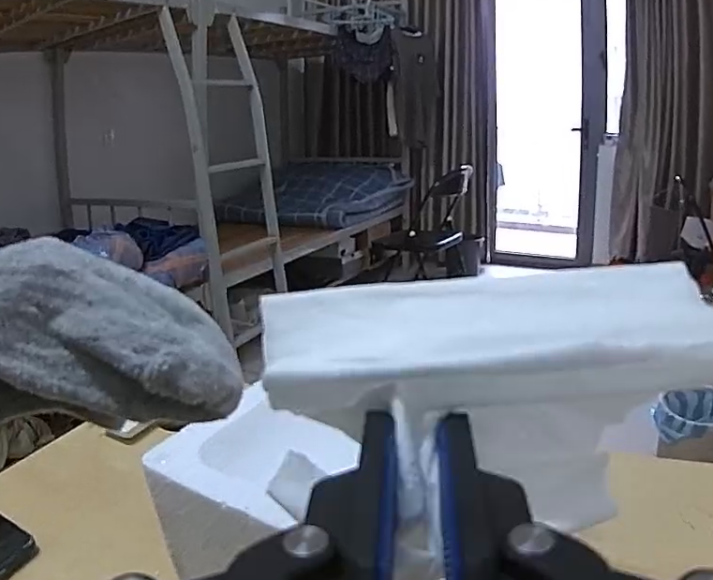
Q: Is the distance from the camera to point [324, 306] greater than the distance to point [618, 9]?
A: no
Q: What's the distance from my viewpoint to point [471, 197]? Round it.
A: ~3.7 m
Q: how far away is point [391, 151] from point [28, 162]
Round it.
A: ~2.4 m
Q: Looking at this photo, is point [705, 199] farther from the camera than point [28, 162]?
A: yes
Q: Estimate how far from the lens point [391, 151] is. Round it.
A: ~3.8 m
Q: From the camera, how far is point [73, 29]? Round it.
A: ~1.9 m
Q: What's the as-the-crow-flies distance from point [705, 199] to point [471, 197]? Round it.
A: ~1.5 m
